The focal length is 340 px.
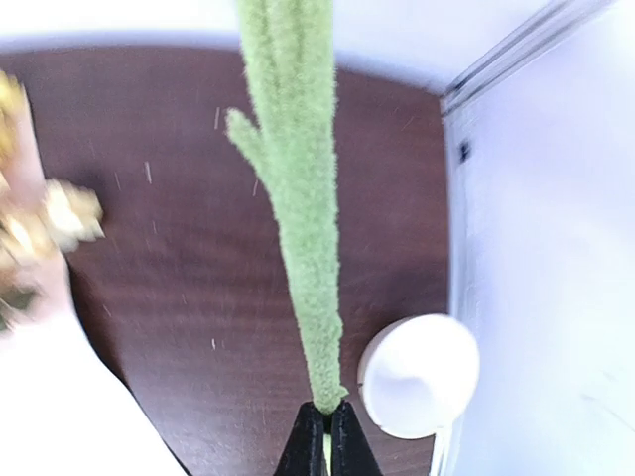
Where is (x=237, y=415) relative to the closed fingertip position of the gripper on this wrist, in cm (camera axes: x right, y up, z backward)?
(-8.4, -12.0, -19.7)

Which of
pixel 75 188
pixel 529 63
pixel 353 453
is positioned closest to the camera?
pixel 353 453

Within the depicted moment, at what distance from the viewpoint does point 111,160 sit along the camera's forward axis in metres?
0.29

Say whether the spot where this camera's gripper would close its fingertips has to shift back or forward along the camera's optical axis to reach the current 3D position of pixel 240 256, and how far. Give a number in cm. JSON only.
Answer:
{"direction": "forward", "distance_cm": 22.3}

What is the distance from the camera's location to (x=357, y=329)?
333 mm

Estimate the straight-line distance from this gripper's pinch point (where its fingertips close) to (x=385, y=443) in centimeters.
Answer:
29.7

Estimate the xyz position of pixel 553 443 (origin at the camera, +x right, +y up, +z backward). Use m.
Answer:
(0.233, -0.210, -0.238)

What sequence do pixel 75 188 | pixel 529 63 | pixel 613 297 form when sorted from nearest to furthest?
pixel 613 297, pixel 75 188, pixel 529 63

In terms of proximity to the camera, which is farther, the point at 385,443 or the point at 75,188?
the point at 385,443

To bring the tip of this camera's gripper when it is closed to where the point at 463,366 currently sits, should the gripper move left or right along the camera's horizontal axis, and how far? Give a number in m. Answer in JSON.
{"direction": "right", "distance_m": 0.135}

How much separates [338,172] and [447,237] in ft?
0.49

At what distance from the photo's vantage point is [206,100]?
0.33m

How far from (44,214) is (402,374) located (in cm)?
38.2

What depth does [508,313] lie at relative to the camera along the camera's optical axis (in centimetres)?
33.4

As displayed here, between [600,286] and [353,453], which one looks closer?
[353,453]

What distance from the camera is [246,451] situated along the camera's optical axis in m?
0.28

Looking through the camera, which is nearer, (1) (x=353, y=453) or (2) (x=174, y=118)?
(1) (x=353, y=453)

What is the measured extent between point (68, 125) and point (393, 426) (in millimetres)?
452

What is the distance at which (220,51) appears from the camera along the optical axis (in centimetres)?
34.5

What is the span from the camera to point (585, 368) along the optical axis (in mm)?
228

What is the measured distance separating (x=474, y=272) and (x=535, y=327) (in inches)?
4.26

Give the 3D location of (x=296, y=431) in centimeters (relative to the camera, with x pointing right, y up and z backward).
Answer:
(-0.7, -4.9, -7.4)

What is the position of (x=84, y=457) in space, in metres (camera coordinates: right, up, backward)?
(-0.247, -0.231, -0.235)

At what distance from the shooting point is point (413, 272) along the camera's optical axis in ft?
1.18

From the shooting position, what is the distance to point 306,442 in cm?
6.9

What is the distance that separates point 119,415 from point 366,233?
0.32m

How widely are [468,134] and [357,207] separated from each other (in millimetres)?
195
